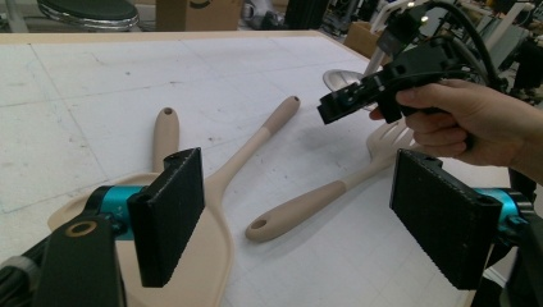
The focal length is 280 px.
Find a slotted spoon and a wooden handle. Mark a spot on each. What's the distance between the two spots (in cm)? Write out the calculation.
Slotted spoon: at (391, 137), depth: about 36.1 cm
Wooden handle: at (283, 218), depth: about 22.2 cm
Difference across the image: about 16.4 cm
Depth difference = 36.1 - 22.2 = 13.9 cm
Straight-line distance = sqrt(difference across the image^2 + depth difference^2) = sqrt(16.4^2 + 13.9^2) = 21.5 cm
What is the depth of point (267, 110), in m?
0.37
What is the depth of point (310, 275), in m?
0.20
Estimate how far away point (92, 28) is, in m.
0.93
